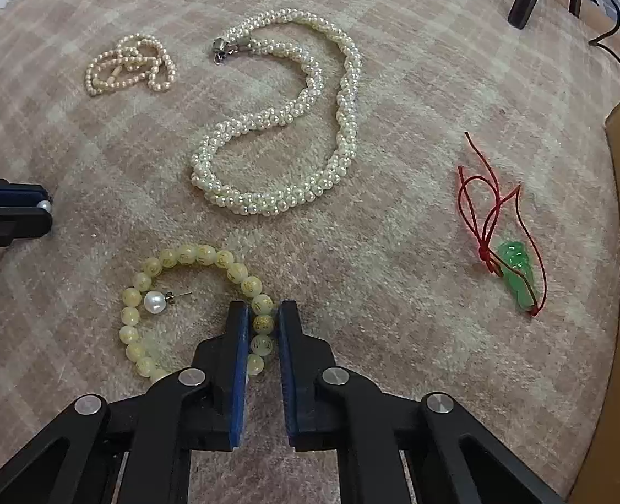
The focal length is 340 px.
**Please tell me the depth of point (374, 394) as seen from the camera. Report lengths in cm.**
7.3 centimetres

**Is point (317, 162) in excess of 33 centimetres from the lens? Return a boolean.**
false

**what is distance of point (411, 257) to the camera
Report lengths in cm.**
12.6 centimetres

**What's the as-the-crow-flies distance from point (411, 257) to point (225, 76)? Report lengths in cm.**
12.3 centimetres

